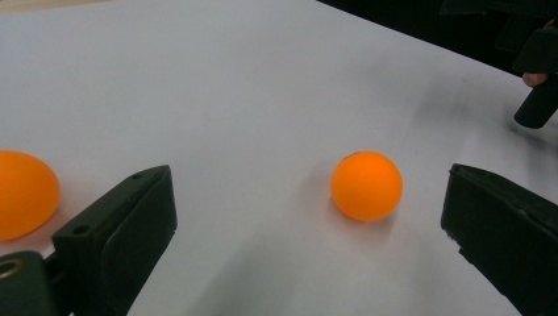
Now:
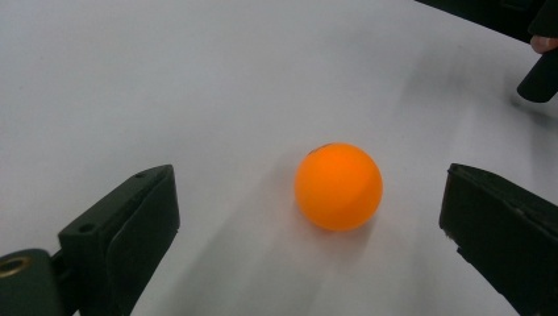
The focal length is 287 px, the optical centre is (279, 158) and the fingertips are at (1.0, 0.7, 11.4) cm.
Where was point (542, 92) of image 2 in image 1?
[536, 120]
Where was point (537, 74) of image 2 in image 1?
[530, 104]
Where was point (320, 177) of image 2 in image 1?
[354, 176]
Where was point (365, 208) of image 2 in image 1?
[389, 201]
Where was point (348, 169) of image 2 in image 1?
[375, 170]
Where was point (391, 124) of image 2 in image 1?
[405, 142]
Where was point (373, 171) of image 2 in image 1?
[395, 174]
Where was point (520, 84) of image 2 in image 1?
[516, 113]
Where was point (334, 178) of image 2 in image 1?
[365, 176]
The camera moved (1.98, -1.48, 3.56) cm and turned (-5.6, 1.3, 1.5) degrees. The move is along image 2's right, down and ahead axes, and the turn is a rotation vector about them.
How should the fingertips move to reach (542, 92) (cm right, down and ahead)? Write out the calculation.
In image 1: (536, 120)
Lens distortion: small
With the camera's turn undone = (536, 120) rotated by (5.6, -1.3, -1.5) degrees = (528, 85)
Disparity in x = 528 − 542 = -14 px
Pixels from centre = 528 − 279 = 249 px
Depth = (focal length × move right − pixels from centre × move ahead) ÷ disparity = (287 × 1.98 − 249 × 3.56) ÷ (-14) = (568.26 − 886.44) ÷ (-14) = -318.18 ÷ (-14) = 22.7 cm
Right of the camera ≈ 21.1 cm
Down from the camera ≈ -5.2 cm
Offset = (right, down, depth) − fingertips = (21.1, -5.2, 22.7) − (1.0, 0.7, 11.4) = (20.1, -5.9, 11.3) cm
Would closing now pinch that exact spot? no
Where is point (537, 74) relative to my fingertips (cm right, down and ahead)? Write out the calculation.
In image 1: (530, 104)
Lens distortion: small
With the camera's turn undone = (530, 104) rotated by (5.6, -1.3, -1.5) degrees = (523, 69)
Disparity in x = 523 − 537 = -14 px
Pixels from centre = 523 − 279 = 244 px
Depth = (focal length × move right − pixels from centre × move ahead) ÷ disparity = (287 × 1.98 − 244 × 3.56) ÷ (-14) = (568.26 − 868.64) ÷ (-14) = -300.38 ÷ (-14) = 21.5 cm
Right of the camera ≈ 19.6 cm
Down from the camera ≈ -6.3 cm
Offset = (right, down, depth) − fingertips = (19.6, -6.3, 21.5) − (1.0, 0.7, 11.4) = (18.6, -7.0, 10.1) cm
Would closing now pinch that exact spot? no
